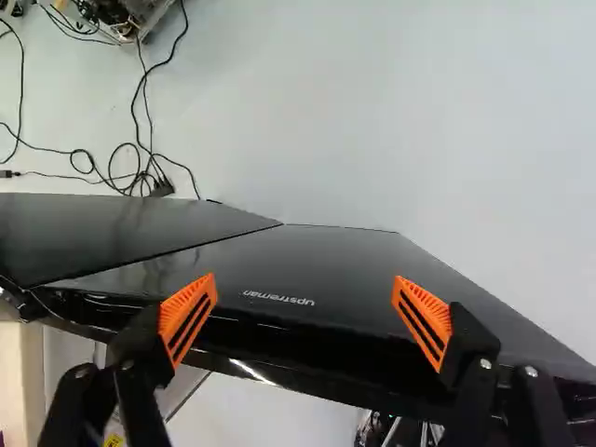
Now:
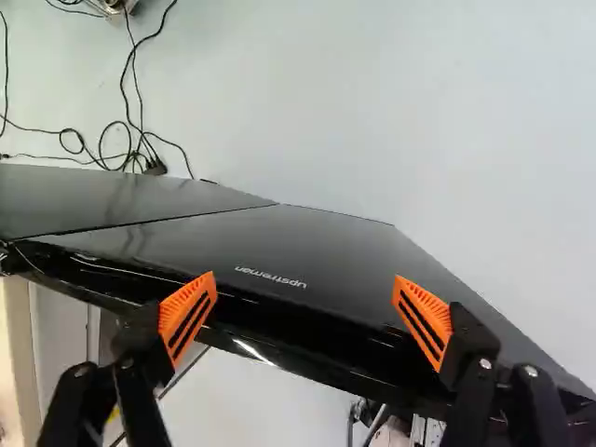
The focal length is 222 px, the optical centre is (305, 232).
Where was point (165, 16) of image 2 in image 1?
[176, 44]
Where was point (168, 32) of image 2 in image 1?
[178, 58]
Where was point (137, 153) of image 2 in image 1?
[145, 173]
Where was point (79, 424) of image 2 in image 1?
on the gripper
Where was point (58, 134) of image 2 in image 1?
[69, 154]
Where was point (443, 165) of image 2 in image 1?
[445, 186]
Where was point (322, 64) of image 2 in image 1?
[325, 90]
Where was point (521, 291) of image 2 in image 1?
[528, 312]
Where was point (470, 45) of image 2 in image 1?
[469, 71]
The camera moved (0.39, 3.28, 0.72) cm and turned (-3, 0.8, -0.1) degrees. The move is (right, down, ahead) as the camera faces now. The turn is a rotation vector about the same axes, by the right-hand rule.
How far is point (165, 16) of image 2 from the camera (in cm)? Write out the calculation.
In image 1: (176, 44)
Lens distortion: too large to triangulate
Depth ≈ 93.2 cm
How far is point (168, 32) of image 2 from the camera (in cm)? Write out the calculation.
In image 1: (178, 58)
Lens distortion: too large to triangulate
Depth ≈ 94.2 cm
